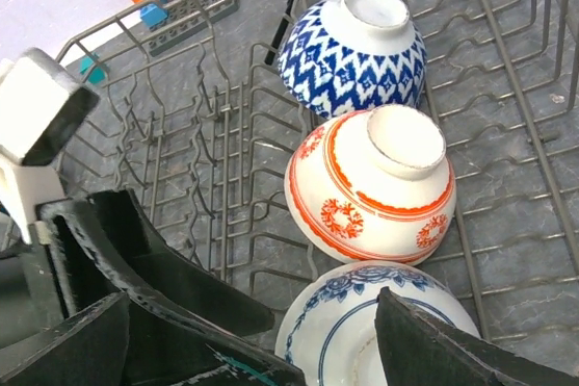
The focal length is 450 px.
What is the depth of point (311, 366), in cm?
22.1
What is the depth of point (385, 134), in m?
0.254
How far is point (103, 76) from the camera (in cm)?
61.8
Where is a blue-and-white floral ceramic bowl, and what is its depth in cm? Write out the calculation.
Location: (351, 59)
Edge pixels: (278, 58), (425, 58)
Span in pixels = 425 − 278 = 147 px
Real span ≈ 10.6 cm
Distance from the camera = focal length × real span ÷ span in pixels = 450 × 10.6 ÷ 147 = 32.4 cm
